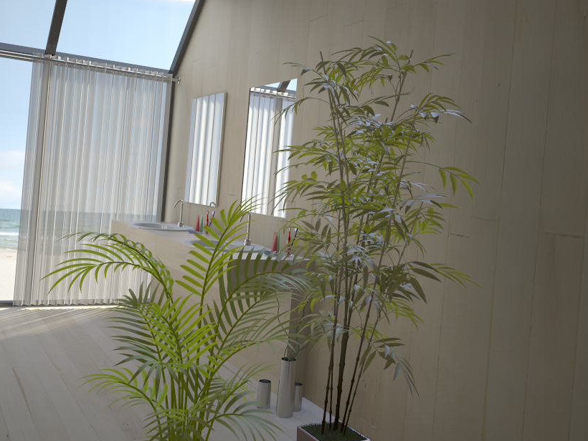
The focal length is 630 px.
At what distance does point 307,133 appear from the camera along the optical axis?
3.73 meters

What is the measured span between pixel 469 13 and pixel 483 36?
0.15m

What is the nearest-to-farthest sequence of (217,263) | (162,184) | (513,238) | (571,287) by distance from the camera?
(217,263), (571,287), (513,238), (162,184)

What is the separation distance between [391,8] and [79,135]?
3.22m

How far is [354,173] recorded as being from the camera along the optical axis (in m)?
2.26

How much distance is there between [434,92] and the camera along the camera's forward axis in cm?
282

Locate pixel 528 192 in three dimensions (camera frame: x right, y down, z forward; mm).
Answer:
(868, -105, 2377)

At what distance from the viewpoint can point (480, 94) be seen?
8.51ft

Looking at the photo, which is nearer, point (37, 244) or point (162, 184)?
point (37, 244)

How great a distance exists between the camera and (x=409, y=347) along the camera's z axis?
2.91 m

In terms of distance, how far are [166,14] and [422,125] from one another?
1368cm

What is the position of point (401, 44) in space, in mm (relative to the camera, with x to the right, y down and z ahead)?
(518, -847, 3023)

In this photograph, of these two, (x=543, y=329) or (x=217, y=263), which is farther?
(x=543, y=329)

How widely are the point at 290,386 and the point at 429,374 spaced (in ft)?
2.65

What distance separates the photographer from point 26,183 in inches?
201

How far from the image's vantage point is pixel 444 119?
2.76 m

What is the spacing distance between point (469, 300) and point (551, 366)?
0.42m

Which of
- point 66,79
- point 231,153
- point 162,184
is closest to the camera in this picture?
point 231,153

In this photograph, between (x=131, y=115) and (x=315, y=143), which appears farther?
(x=131, y=115)

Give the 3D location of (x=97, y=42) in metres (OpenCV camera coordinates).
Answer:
(-4.70, -4.26, 14.83)

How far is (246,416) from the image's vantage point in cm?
205

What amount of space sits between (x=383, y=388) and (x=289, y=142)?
1.60 meters

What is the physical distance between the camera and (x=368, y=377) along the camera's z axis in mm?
3153
